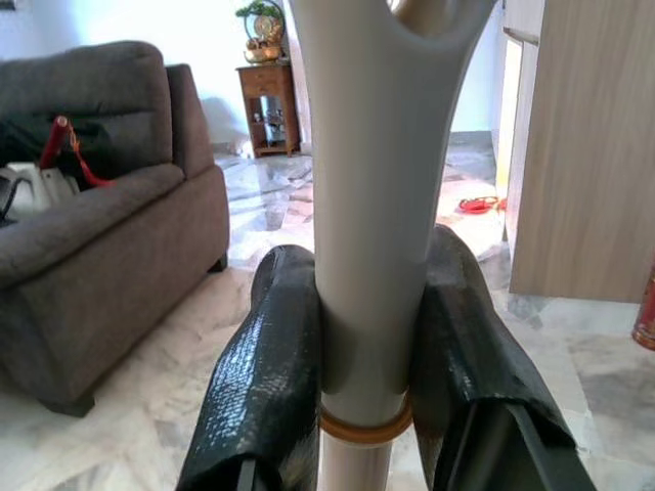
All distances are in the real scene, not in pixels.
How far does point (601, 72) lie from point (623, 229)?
0.434 meters

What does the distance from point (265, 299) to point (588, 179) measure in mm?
1249

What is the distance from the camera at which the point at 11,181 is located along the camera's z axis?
1.199 metres

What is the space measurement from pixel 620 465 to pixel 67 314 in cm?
123.7

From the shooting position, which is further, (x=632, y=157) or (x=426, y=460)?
(x=632, y=157)

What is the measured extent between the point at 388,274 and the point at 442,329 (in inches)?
0.48

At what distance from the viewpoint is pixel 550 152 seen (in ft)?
3.581

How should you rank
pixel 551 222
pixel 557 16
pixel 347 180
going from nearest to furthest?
pixel 347 180
pixel 557 16
pixel 551 222

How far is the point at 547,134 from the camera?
3.514 feet

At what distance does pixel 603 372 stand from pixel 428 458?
121.2cm

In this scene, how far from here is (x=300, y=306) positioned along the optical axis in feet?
0.227

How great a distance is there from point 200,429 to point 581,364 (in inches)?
49.17

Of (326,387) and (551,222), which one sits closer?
(326,387)

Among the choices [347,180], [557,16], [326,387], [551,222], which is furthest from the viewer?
[551,222]

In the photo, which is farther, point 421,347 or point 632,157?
point 632,157

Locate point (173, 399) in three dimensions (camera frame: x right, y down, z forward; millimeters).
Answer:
(-429, 422, 1129)

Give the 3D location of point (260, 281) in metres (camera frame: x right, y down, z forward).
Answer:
(-0.014, 0.007, 0.081)

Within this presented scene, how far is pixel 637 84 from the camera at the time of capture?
961mm

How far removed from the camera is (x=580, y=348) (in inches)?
44.07

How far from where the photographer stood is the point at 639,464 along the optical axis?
2.783ft

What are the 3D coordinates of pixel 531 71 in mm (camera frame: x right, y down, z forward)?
(525, -455, 1091)

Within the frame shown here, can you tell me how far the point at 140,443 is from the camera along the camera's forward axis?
3.329 feet

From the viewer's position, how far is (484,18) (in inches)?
2.38
